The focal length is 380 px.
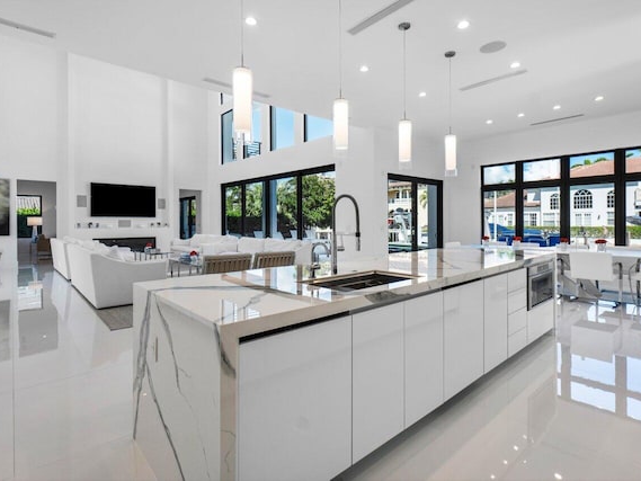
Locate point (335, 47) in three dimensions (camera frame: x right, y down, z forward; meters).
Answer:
(0.16, -2.13, 4.16)

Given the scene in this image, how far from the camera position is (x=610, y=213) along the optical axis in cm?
693

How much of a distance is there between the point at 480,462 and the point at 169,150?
11.8 meters

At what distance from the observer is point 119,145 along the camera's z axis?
10800 millimetres

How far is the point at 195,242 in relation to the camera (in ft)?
35.0

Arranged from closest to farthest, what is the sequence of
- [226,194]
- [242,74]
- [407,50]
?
[242,74]
[407,50]
[226,194]

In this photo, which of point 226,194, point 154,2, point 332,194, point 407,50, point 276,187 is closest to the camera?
point 154,2

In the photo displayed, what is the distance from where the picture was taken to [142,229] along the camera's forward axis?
1103 cm

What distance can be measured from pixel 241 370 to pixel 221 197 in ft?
39.0

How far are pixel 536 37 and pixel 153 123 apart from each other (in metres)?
10.5

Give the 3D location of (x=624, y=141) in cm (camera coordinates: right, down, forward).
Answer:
(544, -177, 664)

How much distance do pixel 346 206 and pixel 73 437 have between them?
665 cm

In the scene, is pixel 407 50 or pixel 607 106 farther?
pixel 607 106

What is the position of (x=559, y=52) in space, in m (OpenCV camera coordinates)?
(2.75, -2.17, 4.29)

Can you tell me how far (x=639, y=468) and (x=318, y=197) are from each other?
7909 millimetres

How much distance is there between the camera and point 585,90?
215 inches

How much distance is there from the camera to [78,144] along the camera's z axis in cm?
1016

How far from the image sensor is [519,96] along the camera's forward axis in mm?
5708

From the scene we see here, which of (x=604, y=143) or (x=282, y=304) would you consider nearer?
(x=282, y=304)

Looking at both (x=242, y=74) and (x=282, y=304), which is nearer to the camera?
(x=282, y=304)

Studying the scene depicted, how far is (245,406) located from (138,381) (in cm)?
98

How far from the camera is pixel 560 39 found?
4.00 meters

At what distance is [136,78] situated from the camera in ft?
36.3
